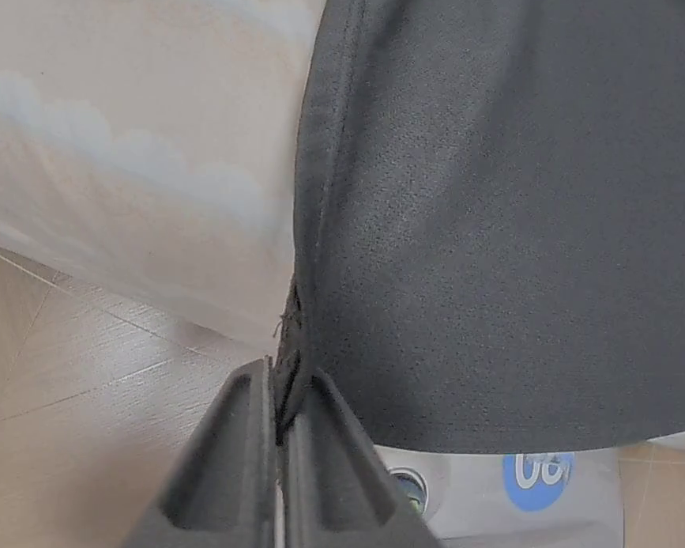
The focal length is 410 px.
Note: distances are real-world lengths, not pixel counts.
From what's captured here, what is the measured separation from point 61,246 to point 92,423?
0.389 meters

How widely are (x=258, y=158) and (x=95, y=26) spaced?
8.0cm

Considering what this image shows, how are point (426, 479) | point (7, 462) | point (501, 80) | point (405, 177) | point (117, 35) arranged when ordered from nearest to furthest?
point (117, 35)
point (405, 177)
point (501, 80)
point (426, 479)
point (7, 462)

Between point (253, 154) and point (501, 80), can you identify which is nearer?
point (253, 154)

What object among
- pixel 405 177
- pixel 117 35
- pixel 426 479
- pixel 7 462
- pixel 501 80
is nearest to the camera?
pixel 117 35

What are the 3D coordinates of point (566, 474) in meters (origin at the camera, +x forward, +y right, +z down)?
(0.365, 0.211, 0.196)

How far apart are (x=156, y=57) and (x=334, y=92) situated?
0.223 ft

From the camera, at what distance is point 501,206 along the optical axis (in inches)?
7.12

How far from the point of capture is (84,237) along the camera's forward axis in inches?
6.06

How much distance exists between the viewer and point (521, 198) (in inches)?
7.36

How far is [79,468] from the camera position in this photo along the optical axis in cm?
44.6

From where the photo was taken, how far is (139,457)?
0.480 metres

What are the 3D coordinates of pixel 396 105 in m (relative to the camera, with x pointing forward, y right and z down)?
(0.159, 0.023, -0.068)

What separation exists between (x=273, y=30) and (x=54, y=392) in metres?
0.515

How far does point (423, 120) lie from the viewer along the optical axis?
163 millimetres

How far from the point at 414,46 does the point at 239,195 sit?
0.347 ft

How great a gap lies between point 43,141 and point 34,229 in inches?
2.92

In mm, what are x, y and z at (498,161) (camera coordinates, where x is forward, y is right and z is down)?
(182, 74, -49)

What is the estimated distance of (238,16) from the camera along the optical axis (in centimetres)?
13.3

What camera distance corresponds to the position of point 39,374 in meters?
0.438

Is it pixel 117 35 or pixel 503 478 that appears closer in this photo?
pixel 117 35

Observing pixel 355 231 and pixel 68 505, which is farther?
pixel 68 505

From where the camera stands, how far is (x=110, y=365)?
47.6 centimetres
